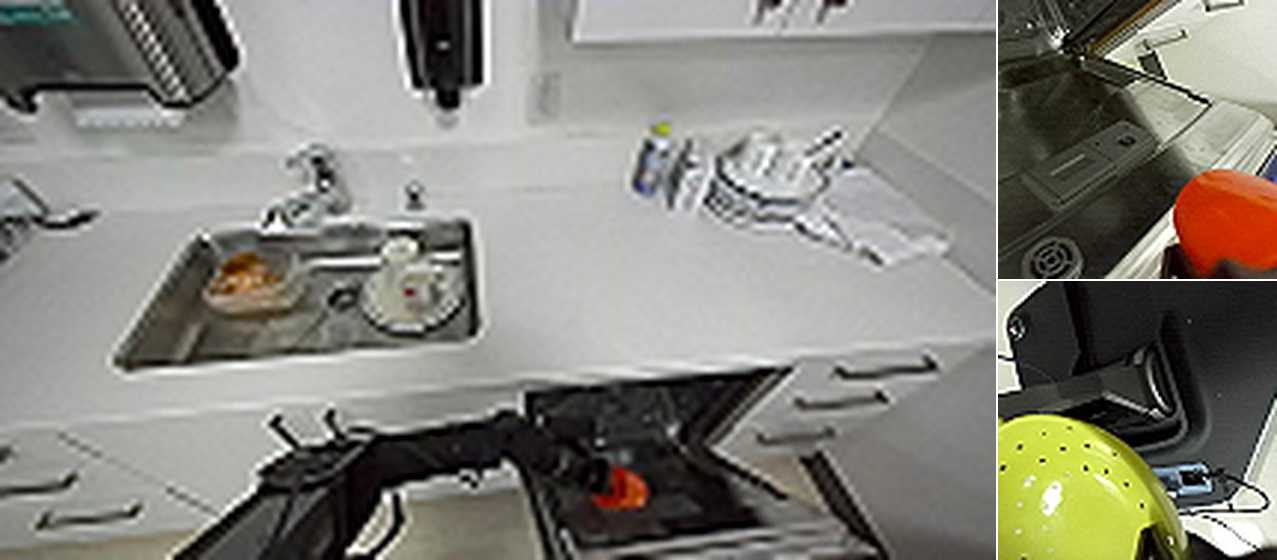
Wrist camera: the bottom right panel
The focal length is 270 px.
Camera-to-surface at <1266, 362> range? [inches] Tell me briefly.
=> Somewhere near 15.5 inches.
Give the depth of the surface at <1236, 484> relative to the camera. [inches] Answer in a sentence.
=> It's roughly 16.8 inches from the lens.
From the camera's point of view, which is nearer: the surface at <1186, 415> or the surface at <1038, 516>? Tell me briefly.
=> Looks like the surface at <1038, 516>.
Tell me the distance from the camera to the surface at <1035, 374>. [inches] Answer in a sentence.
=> Its depth is about 25.9 inches.
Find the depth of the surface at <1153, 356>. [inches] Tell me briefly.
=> Maybe 16.5 inches.
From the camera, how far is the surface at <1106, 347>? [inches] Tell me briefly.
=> About 23.1 inches from the camera.
